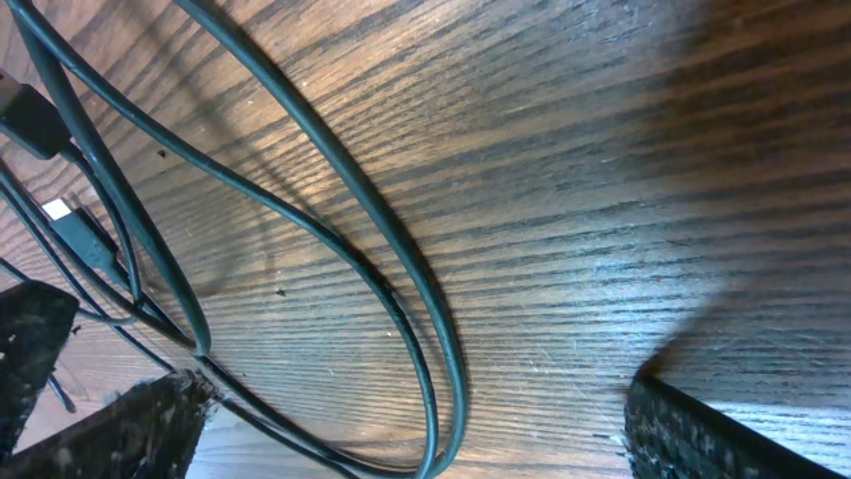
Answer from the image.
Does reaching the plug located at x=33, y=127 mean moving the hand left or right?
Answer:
For the plug located at x=33, y=127, it's left.
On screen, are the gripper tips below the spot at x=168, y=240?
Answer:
Yes.
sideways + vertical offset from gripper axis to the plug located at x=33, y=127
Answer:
Move the gripper 0.119 meters to the left and 0.047 meters up.
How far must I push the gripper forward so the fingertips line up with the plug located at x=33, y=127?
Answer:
Around 0.060 meters to go.
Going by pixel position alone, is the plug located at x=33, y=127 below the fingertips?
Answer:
No.
